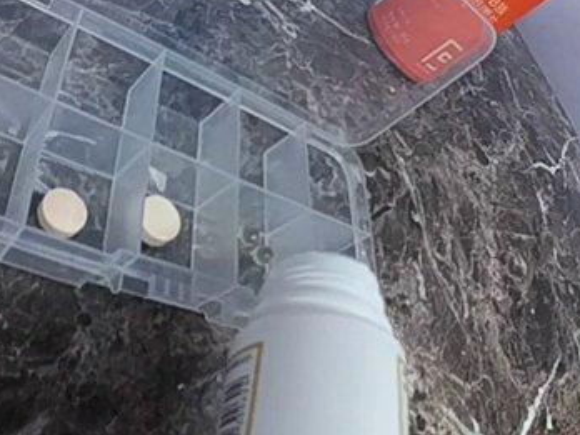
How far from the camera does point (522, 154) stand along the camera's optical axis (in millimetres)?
372

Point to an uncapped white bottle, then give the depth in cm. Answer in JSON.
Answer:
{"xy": [310, 412], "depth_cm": 8.3}

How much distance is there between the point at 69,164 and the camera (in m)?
0.128

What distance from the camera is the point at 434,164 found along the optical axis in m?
0.269

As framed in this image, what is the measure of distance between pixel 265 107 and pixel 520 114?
0.312 m

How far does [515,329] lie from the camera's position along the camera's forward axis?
0.259 meters

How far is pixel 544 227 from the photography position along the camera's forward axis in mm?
342

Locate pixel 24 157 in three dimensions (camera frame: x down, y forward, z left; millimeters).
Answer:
(-12, 115, 58)

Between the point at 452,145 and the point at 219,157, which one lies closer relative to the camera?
the point at 219,157

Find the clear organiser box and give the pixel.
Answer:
(135, 172)

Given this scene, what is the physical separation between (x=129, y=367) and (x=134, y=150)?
0.165ft

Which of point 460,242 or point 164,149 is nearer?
point 164,149

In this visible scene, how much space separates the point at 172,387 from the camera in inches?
5.07

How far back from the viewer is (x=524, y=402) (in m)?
0.235

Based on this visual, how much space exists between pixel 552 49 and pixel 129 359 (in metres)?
0.626

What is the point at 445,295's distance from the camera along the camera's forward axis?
0.743 feet

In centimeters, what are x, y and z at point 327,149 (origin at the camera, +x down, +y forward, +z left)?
(-2.2, 18.7, -1.2)

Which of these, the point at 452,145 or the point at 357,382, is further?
the point at 452,145

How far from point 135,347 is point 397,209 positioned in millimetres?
133
